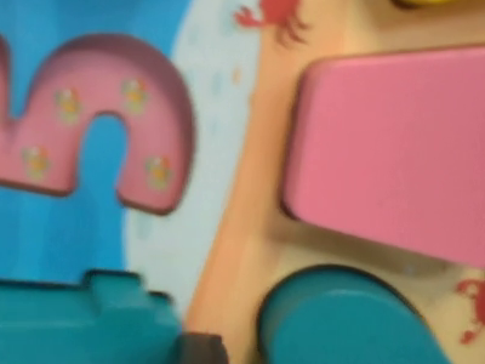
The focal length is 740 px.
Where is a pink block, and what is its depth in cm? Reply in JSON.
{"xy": [411, 143], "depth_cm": 11.0}
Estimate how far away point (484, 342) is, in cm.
13.0
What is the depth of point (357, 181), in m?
0.112
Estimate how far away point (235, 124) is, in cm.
11.6
